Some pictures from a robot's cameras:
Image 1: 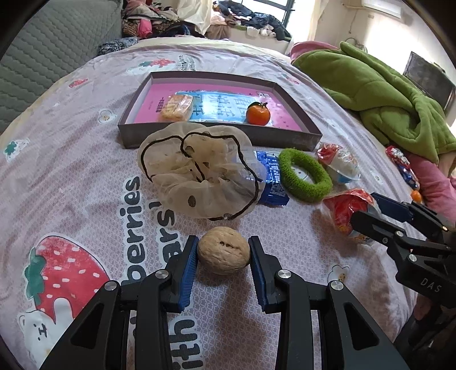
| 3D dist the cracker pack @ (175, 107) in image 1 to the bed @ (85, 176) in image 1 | 0.149 m. |
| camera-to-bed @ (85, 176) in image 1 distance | 0.150 m. |
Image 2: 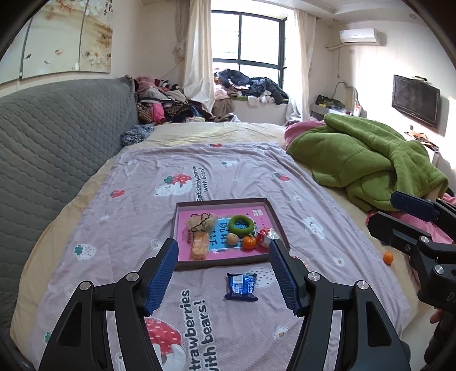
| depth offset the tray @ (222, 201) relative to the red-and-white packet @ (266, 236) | 0.153 m. |
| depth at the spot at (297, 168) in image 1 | 0.219 m. |
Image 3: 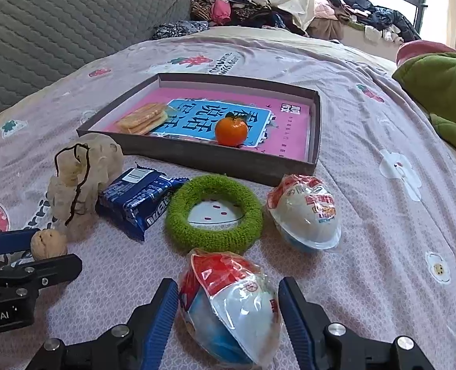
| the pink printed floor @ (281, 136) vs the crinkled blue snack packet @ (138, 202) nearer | The crinkled blue snack packet. |
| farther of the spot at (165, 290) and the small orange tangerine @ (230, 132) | The small orange tangerine @ (230, 132). |
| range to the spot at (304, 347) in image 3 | 0.069 m. |
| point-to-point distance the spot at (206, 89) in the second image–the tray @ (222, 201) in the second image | 2.232 m. |
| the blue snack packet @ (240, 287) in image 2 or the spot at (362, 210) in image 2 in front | The blue snack packet @ (240, 287) in image 2. |
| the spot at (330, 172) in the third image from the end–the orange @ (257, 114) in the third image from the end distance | 0.138 m. |
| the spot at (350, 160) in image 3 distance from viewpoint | 0.272 m. |
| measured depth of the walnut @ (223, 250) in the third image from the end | 0.099 m. |
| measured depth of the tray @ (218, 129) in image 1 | 0.139 m. |
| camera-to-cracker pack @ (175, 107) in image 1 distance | 0.216 m. |
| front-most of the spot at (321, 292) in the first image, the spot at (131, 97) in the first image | The spot at (321, 292) in the first image. |
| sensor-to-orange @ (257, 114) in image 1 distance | 0.249 m. |
